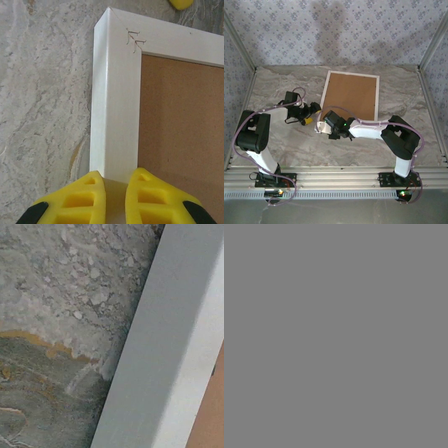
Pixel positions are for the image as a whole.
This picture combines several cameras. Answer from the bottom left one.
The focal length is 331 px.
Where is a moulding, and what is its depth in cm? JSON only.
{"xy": [167, 369], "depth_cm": 9.7}
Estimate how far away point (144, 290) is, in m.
0.11
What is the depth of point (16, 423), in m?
0.09
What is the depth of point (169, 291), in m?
0.10
